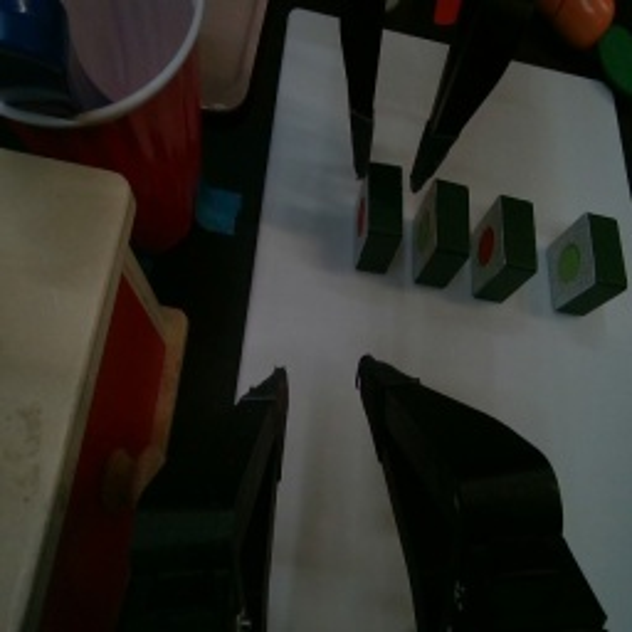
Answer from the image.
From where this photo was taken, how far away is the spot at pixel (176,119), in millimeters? 155 millimeters
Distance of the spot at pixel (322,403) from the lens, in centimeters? 20.6 centimeters
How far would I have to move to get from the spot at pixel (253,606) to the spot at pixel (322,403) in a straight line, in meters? 0.113 meters
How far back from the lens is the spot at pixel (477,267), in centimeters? 23.1 centimeters
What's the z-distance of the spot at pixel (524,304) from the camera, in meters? 0.236 meters
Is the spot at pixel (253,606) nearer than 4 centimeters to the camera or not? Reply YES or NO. NO
